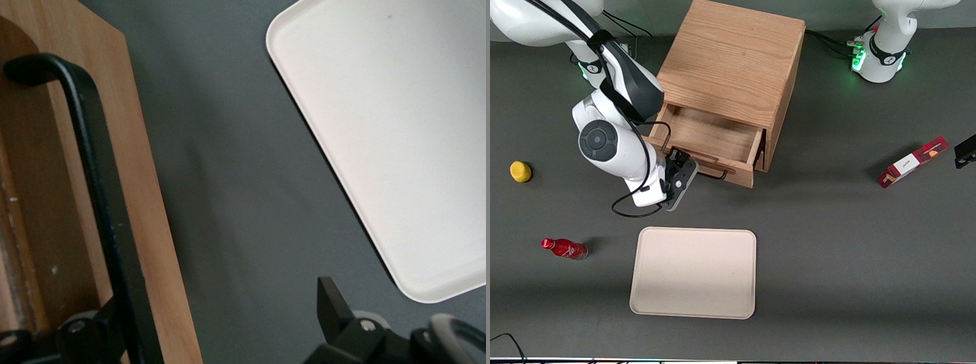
What's the z-distance of the cream tray at column 395, row 136 from the camera? A rough figure will do. -> Approximately 0.34 meters.
Say which is more distant from the camera: the spot at column 380, row 267 or the handle at column 99, row 197. -> The spot at column 380, row 267.
What's the camera depth reading for the spot at column 160, row 97? A rough figure will do. -> Approximately 0.40 meters.
